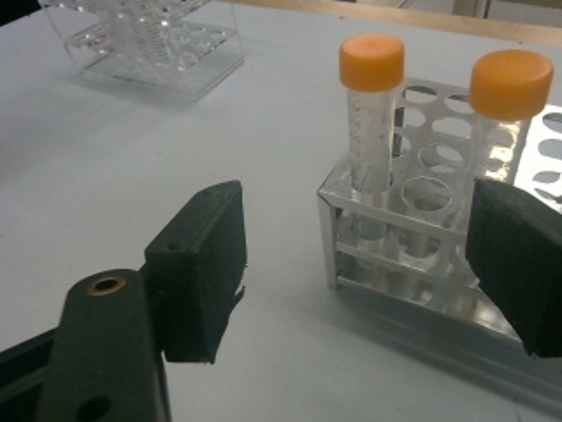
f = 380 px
The physical width of the orange cap at (511, 72) comes out to 20 millimeters.
